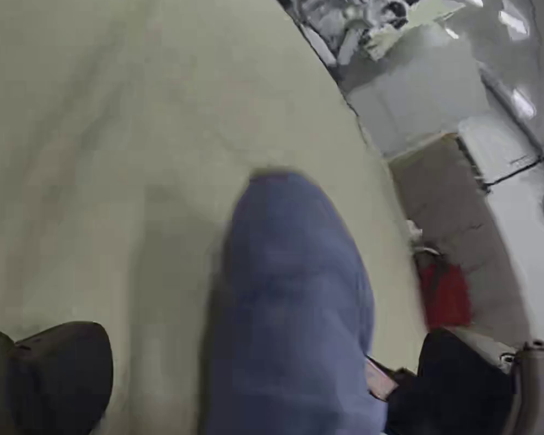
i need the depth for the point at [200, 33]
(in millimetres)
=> Approximately 258 millimetres.
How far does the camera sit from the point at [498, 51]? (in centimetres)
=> Approximately 564.1 centimetres.
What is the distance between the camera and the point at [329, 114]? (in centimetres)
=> Approximately 62.7 centimetres.
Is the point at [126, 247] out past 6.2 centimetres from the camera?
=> Yes.
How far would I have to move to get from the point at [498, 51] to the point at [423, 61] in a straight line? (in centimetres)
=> Approximately 560.6 centimetres.
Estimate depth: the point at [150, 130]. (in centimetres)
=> Approximately 16.1 centimetres.
